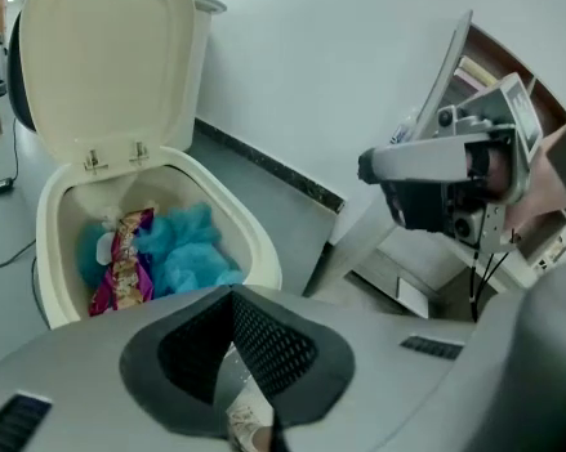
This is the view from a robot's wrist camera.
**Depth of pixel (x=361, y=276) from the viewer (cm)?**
89 centimetres

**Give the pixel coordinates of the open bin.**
(x=257, y=238)

